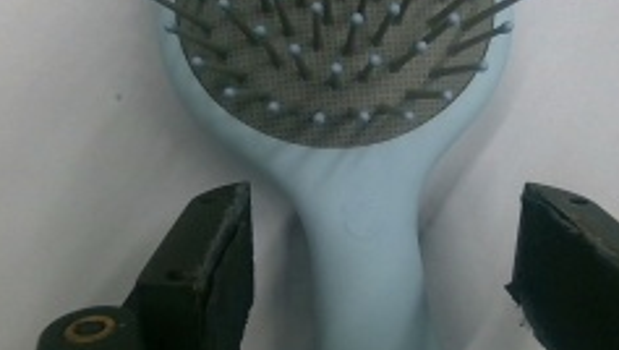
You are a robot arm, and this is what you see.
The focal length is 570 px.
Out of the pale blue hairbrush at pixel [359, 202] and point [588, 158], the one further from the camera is point [588, 158].
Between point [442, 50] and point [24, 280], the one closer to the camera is point [442, 50].
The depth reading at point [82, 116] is 0.129 metres.
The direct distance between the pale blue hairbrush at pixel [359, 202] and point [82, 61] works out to 0.078 metres.
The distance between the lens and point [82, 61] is 0.132 metres.
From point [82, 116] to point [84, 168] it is 0.012 metres.
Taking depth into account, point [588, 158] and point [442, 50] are 0.054 metres apart.
